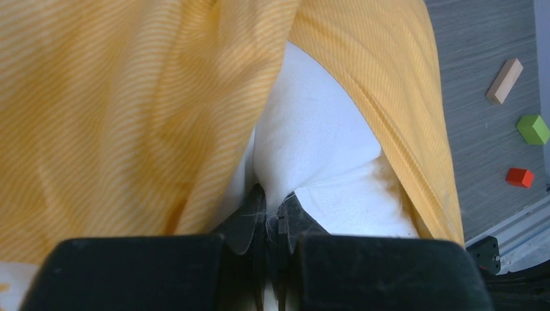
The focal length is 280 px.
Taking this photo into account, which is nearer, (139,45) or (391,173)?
(139,45)

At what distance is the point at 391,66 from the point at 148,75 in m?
0.13

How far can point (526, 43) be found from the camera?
46.5cm

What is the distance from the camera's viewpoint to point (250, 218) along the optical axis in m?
0.09

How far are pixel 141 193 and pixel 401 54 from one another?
16.6 centimetres

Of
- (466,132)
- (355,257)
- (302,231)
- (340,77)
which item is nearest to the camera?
(355,257)

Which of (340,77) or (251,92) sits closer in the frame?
(251,92)

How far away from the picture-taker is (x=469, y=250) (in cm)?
46.0

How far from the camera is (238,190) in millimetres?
121

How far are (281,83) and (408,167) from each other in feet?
0.29

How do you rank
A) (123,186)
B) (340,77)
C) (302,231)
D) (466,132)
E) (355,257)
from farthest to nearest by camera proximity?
(466,132)
(340,77)
(123,186)
(302,231)
(355,257)

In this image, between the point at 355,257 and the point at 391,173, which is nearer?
the point at 355,257

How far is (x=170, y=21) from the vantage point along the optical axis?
0.13 meters

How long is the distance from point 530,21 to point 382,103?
0.52 m

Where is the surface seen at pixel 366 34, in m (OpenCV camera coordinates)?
(0.052, -0.069, 0.158)

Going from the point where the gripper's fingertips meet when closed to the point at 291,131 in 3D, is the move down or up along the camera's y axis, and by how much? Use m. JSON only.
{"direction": "up", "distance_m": 0.030}

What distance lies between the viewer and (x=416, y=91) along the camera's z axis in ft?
0.60

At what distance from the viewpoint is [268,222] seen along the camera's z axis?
0.309 ft

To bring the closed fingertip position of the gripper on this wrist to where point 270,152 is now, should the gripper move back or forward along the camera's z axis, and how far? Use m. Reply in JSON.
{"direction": "back", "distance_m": 0.025}

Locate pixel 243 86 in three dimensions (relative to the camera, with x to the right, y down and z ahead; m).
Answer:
(-0.014, -0.031, 0.122)

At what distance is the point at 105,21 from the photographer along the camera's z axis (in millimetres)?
131

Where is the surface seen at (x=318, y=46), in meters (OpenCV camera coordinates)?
(0.023, -0.058, 0.148)

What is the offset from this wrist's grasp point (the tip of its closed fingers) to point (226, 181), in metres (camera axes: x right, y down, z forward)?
(-0.018, -0.008, -0.033)

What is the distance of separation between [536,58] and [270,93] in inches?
23.05

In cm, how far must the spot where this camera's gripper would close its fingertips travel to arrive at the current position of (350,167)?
4.5

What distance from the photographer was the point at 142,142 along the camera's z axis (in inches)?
4.86

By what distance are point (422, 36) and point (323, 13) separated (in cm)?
8.3
